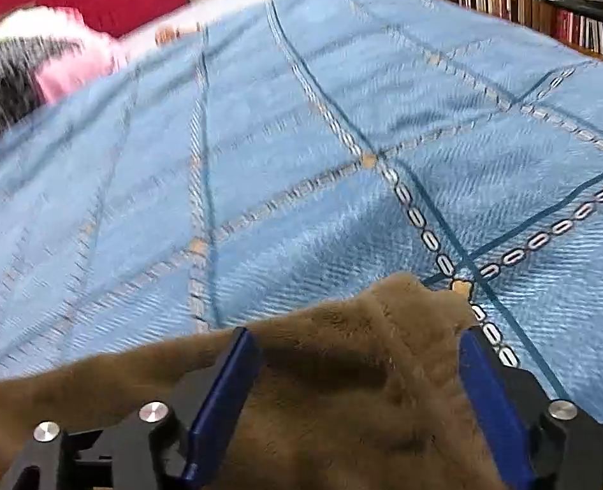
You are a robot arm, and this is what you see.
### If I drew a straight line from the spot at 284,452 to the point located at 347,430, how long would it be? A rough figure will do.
Approx. 23 mm

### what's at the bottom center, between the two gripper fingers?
brown soft fabric

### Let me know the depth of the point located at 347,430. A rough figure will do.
Approx. 123 mm

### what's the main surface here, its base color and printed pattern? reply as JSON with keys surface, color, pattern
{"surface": "fabric cover", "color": "blue", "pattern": "chains and lines in a grid"}

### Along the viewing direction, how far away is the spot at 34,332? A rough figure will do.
Approx. 267 mm

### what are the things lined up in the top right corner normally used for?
reading

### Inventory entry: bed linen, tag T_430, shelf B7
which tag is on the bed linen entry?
The bed linen entry has tag T_430.

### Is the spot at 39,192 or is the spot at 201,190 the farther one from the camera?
The spot at 39,192

